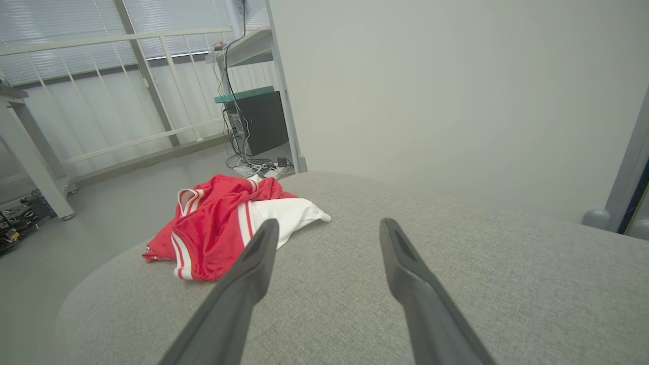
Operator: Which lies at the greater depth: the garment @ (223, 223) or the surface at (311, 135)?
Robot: the surface at (311, 135)
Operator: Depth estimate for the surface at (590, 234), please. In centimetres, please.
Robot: 24.8 centimetres
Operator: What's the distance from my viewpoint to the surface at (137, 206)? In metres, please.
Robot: 1.658 metres
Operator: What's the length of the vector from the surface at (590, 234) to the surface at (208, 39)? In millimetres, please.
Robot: 2995 millimetres
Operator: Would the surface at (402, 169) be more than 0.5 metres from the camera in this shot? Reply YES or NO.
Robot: YES
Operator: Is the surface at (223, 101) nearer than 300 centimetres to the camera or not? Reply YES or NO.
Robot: YES
